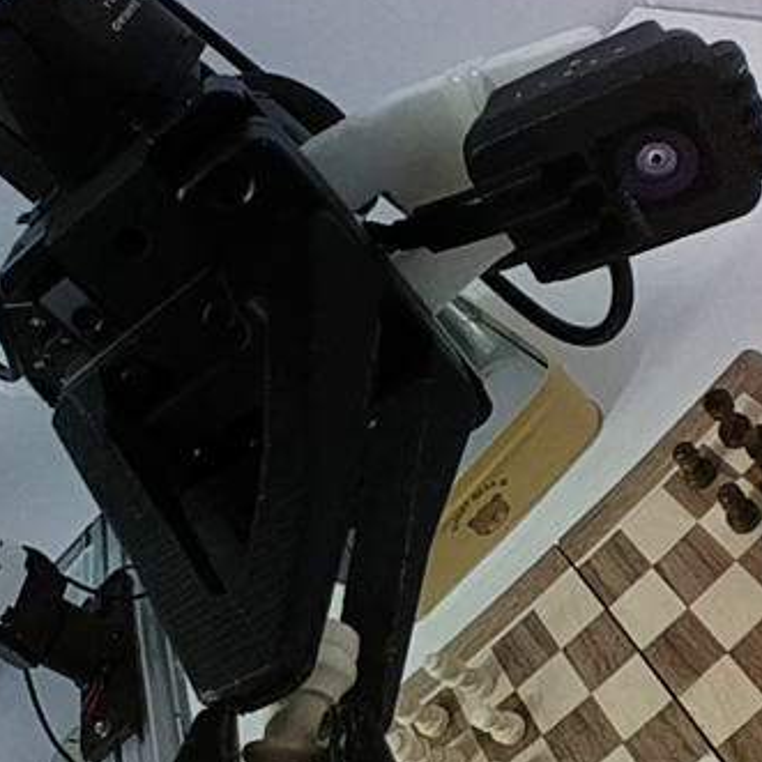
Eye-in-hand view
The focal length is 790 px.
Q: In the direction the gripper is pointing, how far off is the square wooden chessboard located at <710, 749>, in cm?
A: 9
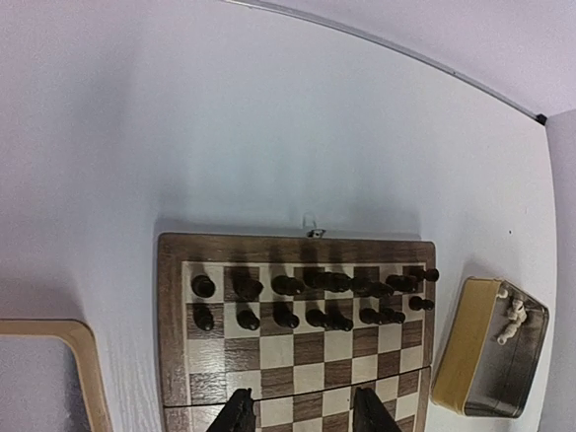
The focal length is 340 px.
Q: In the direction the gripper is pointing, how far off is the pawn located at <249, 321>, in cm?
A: 14
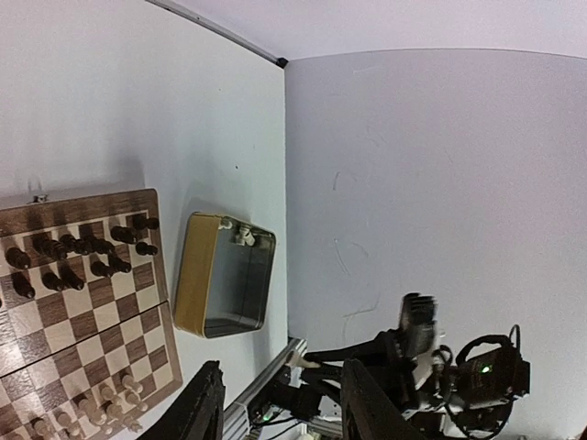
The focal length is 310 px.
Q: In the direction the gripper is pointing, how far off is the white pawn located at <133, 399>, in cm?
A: 12
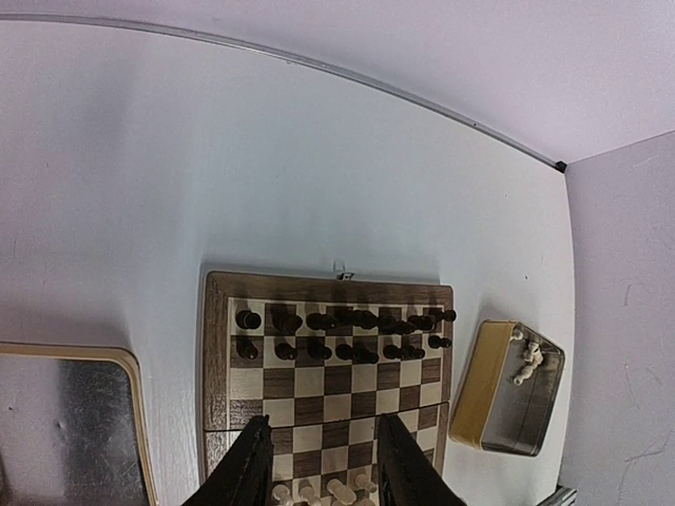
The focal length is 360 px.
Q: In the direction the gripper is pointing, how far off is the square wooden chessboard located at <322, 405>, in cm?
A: 17
